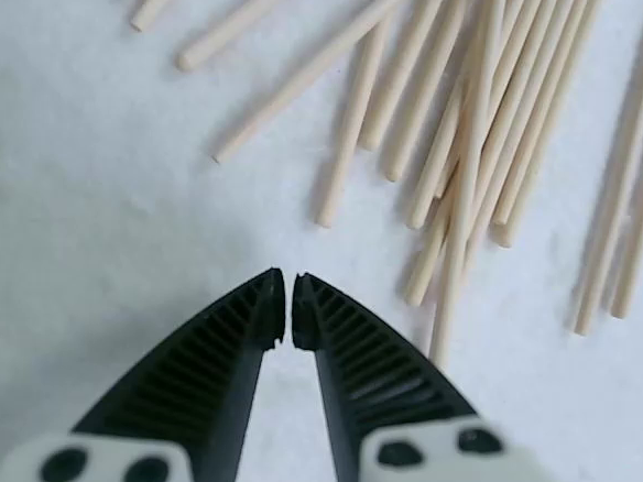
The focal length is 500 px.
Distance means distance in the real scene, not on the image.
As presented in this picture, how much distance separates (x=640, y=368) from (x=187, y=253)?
0.184 metres

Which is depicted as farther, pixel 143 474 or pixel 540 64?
pixel 540 64

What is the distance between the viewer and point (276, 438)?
0.511 ft

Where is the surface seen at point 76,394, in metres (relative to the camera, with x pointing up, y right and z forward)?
(-0.042, -0.067, 0.136)

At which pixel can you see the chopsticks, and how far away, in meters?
(479, 113), 0.167 meters

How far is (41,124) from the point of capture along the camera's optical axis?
13.2 centimetres

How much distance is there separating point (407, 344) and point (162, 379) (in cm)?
4.9

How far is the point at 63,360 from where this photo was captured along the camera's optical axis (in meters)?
0.135

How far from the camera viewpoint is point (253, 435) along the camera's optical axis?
153 mm

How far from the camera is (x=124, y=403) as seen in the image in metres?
0.088

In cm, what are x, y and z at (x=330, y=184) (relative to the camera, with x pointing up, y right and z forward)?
(1.8, 0.3, 15.8)

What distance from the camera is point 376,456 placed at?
7.6 cm

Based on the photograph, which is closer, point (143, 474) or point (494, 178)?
point (143, 474)

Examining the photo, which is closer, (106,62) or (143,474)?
(143,474)

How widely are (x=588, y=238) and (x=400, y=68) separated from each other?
0.331ft

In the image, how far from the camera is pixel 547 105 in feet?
0.602

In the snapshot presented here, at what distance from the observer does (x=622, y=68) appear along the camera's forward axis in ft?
0.658

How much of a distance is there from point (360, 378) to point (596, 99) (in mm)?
163
